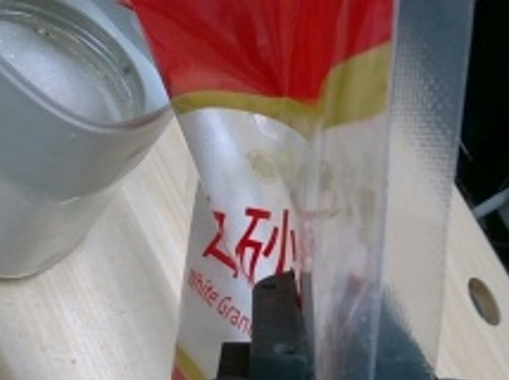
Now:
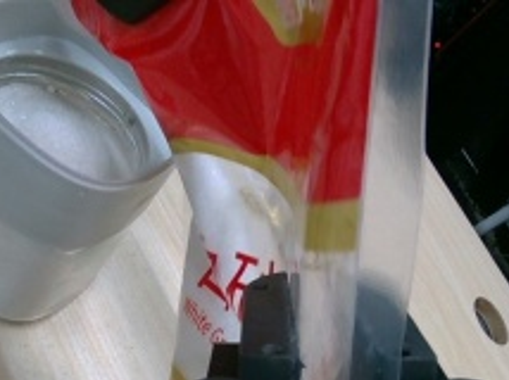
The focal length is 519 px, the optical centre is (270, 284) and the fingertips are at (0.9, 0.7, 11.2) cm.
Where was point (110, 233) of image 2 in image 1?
[103, 185]
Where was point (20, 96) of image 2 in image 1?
[8, 35]
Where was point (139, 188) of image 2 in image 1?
[135, 134]
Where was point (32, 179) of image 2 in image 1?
[20, 116]
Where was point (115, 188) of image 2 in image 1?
[110, 131]
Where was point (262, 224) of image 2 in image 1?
[273, 183]
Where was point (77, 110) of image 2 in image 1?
[69, 55]
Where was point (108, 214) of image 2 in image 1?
[101, 162]
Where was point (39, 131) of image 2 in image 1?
[28, 71]
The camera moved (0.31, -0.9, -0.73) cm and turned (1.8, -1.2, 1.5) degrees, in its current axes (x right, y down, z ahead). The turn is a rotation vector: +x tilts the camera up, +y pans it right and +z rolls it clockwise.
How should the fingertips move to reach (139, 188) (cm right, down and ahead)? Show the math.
In image 1: (135, 134)
Lens distortion: small
With the camera's turn undone = (135, 134) rotated by (-1.8, 1.2, -1.5) degrees = (144, 156)
Parallax in y = 156 − 188 = -32 px
Pixels from centre = 156 − 284 = -128 px
Depth = (focal length × move down − pixels from centre × move ahead) ÷ parallax = (519 × (-0.9) − (-128) × (-0.73)) ÷ (-32) = (-467.1 − 93.44) ÷ (-32) = -560.54 ÷ (-32) = 17.5 cm
Right of the camera = (x − centre x) × depth ÷ focal length = (139 − 270) × 17.5 ÷ 519 = -4.4 cm
Down from the camera = (y − centre y) × depth ÷ focal length = (188 − 284) × 17.5 ÷ 519 = -3.2 cm
Offset = (right, down, depth) − fingertips = (-4.4, -3.2, 17.5) − (0.9, 0.7, 11.2) = (-5.3, -3.9, 6.3) cm
Is that point where the fingertips would close? no
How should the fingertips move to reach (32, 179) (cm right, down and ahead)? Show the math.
In image 1: (20, 116)
Lens distortion: small
With the camera's turn undone = (20, 116) rotated by (-1.8, 1.2, -1.5) degrees = (32, 142)
Parallax in y = 142 − 179 = -37 px
Pixels from centre = 142 − 284 = -142 px
Depth = (focal length × move down − pixels from centre × move ahead) ÷ parallax = (519 × (-0.9) − (-142) × (-0.73)) ÷ (-37) = (-467.1 − 103.66) ÷ (-37) = -570.76 ÷ (-37) = 15.4 cm
Right of the camera = (x − centre x) × depth ÷ focal length = (32 − 270) × 15.4 ÷ 519 = -7.1 cm
Down from the camera = (y − centre y) × depth ÷ focal length = (179 − 284) × 15.4 ÷ 519 = -3.1 cm
Offset = (right, down, depth) − fingertips = (-7.1, -3.1, 15.4) − (0.9, 0.7, 11.2) = (-8.0, -3.8, 4.2) cm
Is that point where the fingertips would close? no
